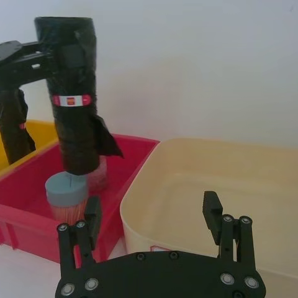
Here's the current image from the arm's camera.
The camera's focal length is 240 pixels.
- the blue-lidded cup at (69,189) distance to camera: 11.1 inches
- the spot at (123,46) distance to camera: 18.2 inches
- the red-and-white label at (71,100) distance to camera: 9.2 inches
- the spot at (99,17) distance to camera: 17.9 inches
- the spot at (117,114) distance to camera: 21.1 inches
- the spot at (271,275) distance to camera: 7.3 inches
